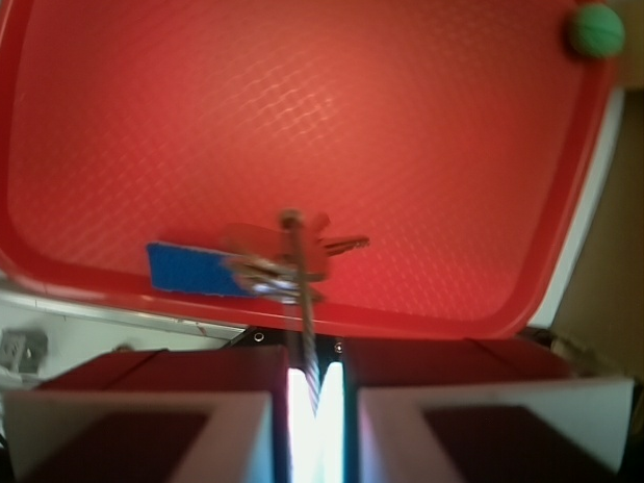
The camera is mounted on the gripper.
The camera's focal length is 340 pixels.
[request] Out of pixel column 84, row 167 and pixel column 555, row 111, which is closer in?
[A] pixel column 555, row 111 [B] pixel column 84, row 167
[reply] [B]
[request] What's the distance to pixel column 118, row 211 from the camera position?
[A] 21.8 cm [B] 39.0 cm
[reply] [A]
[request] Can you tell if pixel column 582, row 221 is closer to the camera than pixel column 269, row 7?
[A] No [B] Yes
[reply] [A]
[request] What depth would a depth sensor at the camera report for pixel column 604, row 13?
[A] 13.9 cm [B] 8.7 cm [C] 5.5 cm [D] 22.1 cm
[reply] [D]
